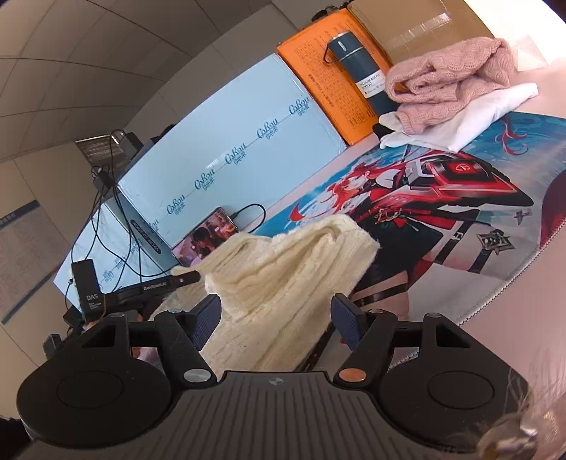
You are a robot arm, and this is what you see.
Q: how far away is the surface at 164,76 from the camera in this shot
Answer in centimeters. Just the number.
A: 338.6
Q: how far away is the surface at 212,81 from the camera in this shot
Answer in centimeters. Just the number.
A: 361.9
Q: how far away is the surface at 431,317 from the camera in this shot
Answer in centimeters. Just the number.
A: 8.0
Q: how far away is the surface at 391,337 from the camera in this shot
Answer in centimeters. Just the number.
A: 7.3
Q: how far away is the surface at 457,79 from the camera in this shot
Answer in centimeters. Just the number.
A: 23.5
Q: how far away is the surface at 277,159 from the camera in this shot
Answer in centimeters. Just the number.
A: 56.4
